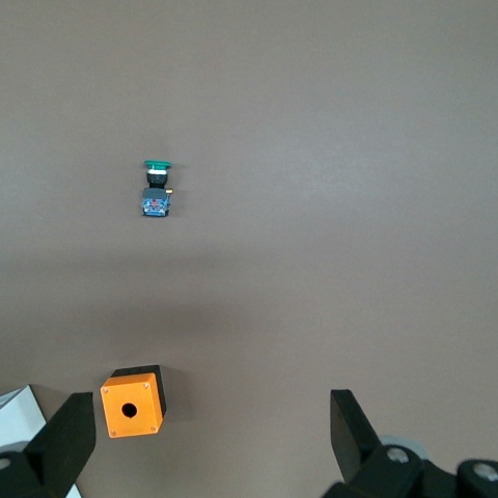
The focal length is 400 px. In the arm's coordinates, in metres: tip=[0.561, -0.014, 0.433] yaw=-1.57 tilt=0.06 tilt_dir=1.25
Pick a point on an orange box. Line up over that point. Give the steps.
Orange box: pixel (134, 398)
Going straight down, the gripper lands at: (245, 262)
Error right in the image ≈ -0.157 m
Error up in the image ≈ -0.187 m
Image right, in the arm's axes = (cos(yaw), sin(yaw)) = (cos(-1.57), sin(-1.57)) = (0.001, -1.000)
Image up, in the arm's axes = (-sin(yaw), cos(yaw)) = (1.000, 0.001)
Move = error right × image right + error up × image up = -0.157 × (0.001, -1.000) + (-0.187) × (1.000, 0.001) = (-0.187, 0.157) m
Goal = tip + move = (0.561, -0.014) + (-0.187, 0.157) = (0.374, 0.143) m
Length of the move = √((-0.187)² + 0.157²) = 0.244 m
Lined up to begin with (within 0.02 m)? 0.244 ≥ 0.02, so no
